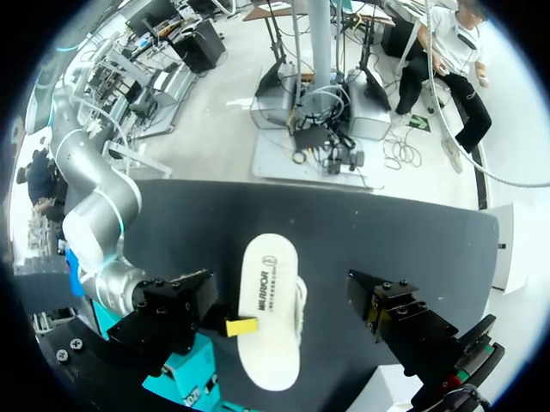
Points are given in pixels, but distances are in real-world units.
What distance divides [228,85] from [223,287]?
5.818ft

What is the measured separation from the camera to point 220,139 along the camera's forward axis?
4.261 ft

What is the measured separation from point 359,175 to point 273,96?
67.2 cm

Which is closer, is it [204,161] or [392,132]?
[392,132]

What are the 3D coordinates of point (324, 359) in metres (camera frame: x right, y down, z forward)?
(0.097, 0.328, 0.294)

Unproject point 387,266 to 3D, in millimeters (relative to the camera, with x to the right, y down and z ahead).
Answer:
(207, 107, 298)

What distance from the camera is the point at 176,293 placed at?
6.4 centimetres

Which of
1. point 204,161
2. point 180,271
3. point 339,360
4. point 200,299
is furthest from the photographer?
point 204,161

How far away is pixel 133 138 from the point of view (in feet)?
5.236

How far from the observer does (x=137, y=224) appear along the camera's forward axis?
1.430 feet

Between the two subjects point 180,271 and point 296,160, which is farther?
point 296,160

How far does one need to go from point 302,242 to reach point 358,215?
4.73 inches

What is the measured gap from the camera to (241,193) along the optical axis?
1.225 ft

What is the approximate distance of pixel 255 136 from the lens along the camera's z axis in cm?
123.0

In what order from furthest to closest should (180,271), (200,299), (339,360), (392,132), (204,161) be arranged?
(204,161) → (392,132) → (180,271) → (339,360) → (200,299)

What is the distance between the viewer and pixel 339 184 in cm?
100.1

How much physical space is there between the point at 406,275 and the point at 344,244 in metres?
0.157

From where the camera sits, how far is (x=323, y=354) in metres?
0.297

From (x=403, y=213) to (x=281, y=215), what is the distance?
0.248 meters

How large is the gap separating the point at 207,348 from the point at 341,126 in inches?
47.71

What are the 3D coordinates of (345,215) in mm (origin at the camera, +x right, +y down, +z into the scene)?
(122, 7, 327)

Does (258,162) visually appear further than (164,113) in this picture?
No

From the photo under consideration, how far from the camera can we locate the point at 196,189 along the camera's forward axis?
0.399 metres
